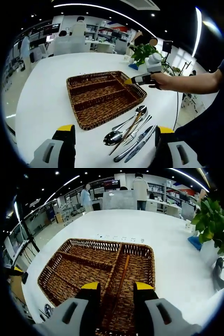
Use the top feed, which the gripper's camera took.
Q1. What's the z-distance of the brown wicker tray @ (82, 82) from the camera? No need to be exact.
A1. About 14 inches.

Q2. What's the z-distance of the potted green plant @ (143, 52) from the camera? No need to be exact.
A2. About 23 inches.

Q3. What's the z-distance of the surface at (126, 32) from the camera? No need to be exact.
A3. About 160 inches.

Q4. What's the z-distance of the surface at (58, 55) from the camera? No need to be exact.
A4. About 26 inches.

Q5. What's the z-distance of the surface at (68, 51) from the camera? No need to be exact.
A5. About 29 inches.

